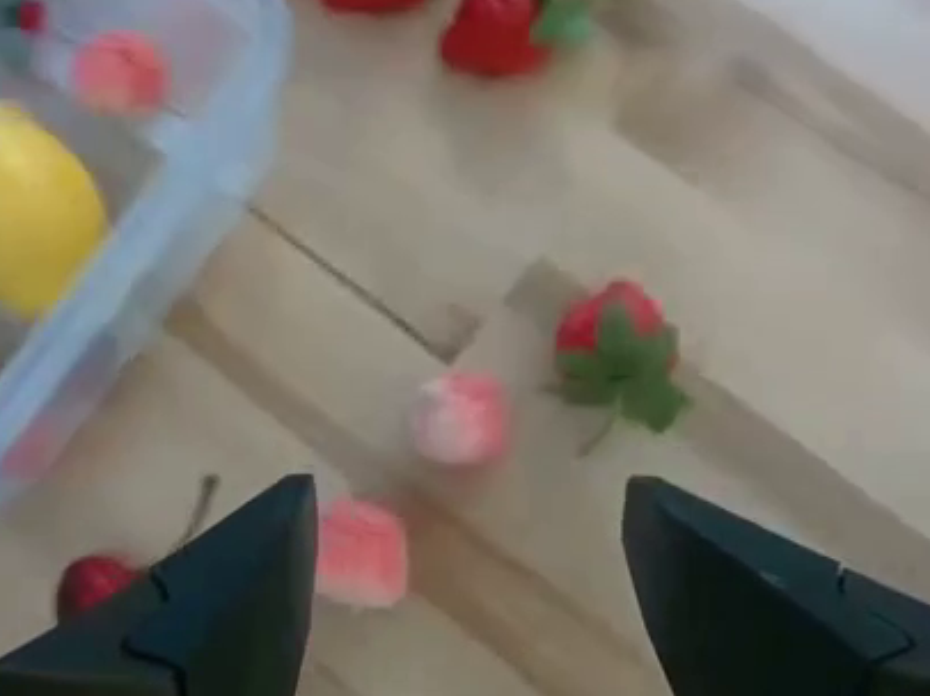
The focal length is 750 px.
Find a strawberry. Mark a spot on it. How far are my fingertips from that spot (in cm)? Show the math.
Where the fingertips would meet: pixel (492, 510), depth ≈ 10.9 cm
Strawberry: pixel (518, 17), depth ≈ 20.5 cm
Ahead = object depth − fingertip depth = 20.5 − 10.9 = 9.6 cm
Right of the fingertips ≈ 1.7 cm
Down from the fingertips ≈ -12.0 cm
Distance = √(ahead² + right² + down²) = √(9.6² + 1.7² + (-12.0)²) = 15.5 cm
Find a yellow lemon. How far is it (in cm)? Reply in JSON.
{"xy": [19, 218], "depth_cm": 19.5}
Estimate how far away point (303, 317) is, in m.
0.223
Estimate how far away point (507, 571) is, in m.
0.209
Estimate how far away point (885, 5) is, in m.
0.227
